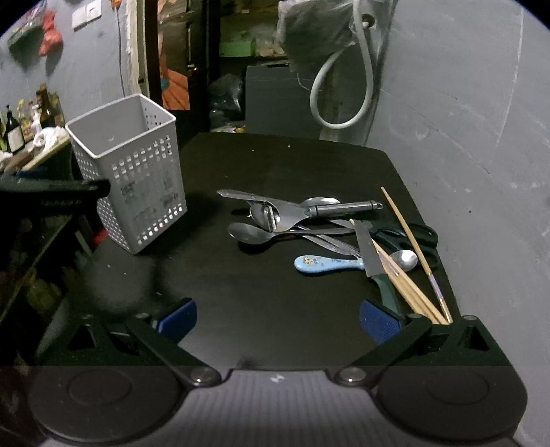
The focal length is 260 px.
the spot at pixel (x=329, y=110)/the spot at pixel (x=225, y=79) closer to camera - the spot at pixel (x=329, y=110)
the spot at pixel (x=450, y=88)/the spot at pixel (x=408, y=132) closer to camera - the spot at pixel (x=450, y=88)
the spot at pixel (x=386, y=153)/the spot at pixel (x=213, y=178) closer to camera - the spot at pixel (x=213, y=178)
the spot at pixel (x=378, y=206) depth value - 363 mm
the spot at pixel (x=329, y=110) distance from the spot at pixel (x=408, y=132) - 406 mm
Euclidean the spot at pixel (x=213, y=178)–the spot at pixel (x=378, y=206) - 282 mm
